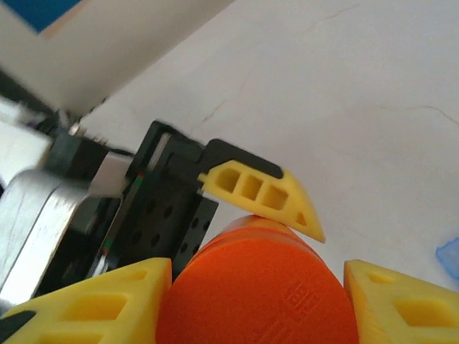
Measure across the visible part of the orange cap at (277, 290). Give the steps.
True size ≈ 3.9 cm
Edge pixels: (169, 290), (343, 290)
Size in pixels = 343 - 169 = 174 px
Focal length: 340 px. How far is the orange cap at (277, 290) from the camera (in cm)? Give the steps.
Distance from the camera = focal length × true size / size in pixels = 340 × 3.9 / 174 = 7.6 cm
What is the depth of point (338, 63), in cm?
45.5
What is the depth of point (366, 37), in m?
0.459
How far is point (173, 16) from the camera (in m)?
0.653
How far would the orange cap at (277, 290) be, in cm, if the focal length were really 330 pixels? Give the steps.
Distance from the camera = focal length × true size / size in pixels = 330 × 3.9 / 174 = 7.4 cm
